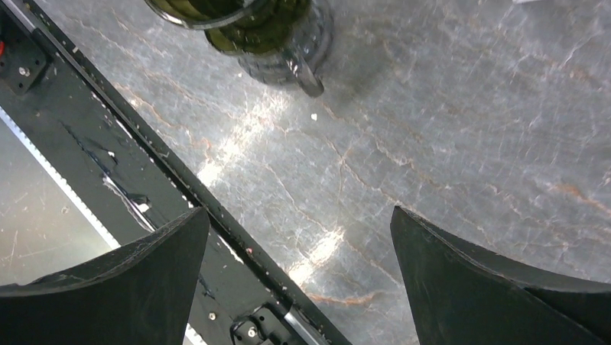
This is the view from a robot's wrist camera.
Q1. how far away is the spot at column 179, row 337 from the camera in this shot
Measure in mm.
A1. 114 mm.

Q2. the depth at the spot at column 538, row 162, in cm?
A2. 31.9 cm.

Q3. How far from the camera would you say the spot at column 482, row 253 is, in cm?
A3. 9.1 cm.

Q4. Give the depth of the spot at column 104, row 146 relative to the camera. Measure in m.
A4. 0.416 m.

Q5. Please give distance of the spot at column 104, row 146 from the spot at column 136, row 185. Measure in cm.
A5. 6.6 cm.

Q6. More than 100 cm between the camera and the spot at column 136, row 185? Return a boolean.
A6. False

